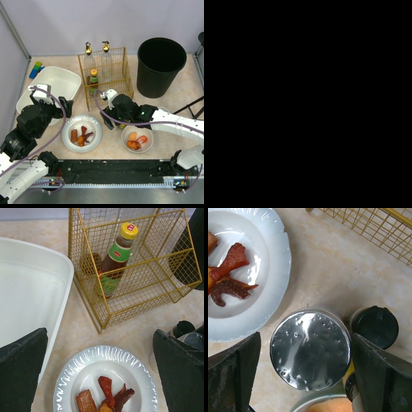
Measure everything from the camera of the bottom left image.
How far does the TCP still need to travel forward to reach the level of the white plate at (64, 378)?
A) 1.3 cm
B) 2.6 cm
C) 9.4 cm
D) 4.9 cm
D
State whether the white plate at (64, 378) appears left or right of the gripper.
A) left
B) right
A
